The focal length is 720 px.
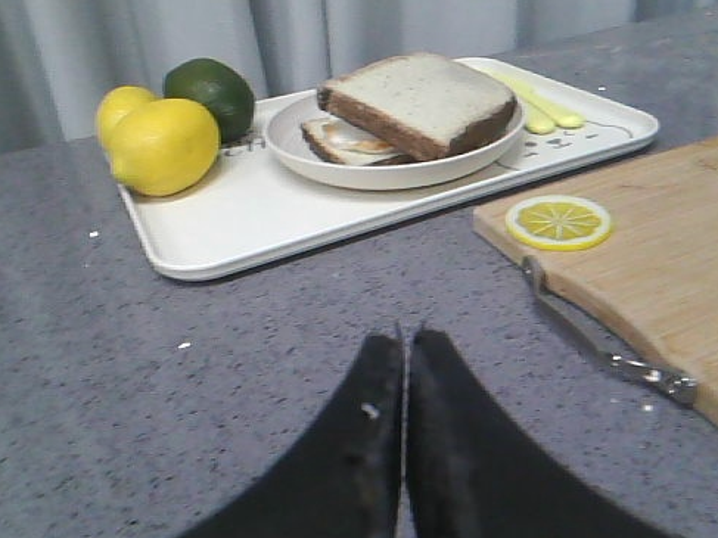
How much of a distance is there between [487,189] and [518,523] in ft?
1.369

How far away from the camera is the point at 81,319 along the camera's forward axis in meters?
0.399

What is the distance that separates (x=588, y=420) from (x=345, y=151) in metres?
0.283

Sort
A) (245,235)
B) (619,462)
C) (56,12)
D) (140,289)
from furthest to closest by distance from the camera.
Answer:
1. (56,12)
2. (245,235)
3. (140,289)
4. (619,462)

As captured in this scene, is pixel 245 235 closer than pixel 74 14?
Yes

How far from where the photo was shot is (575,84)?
658 millimetres

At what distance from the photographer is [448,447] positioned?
8.3cm

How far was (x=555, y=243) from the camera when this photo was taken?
14.78 inches

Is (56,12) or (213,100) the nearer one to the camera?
(213,100)

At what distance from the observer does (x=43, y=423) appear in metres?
0.330

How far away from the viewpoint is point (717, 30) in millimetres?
754

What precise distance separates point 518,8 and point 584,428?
616 mm

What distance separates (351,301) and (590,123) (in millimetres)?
297

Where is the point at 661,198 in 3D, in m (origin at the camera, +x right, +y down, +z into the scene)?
(0.181, -0.042, 0.423)

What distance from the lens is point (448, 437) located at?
0.279 ft

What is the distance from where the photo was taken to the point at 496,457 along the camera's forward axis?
0.079 meters

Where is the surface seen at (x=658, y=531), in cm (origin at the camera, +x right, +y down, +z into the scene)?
(2.7, 2.3, 6.6)

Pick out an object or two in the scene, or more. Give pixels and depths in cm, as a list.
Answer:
- white tray [223, 224]: 47.6 cm
- lemon slice [560, 221]: 40.1 cm
- bread [419, 100]: 50.7 cm
- lime [210, 95]: 55.9 cm
- sandwich [394, 126]: 47.6 cm
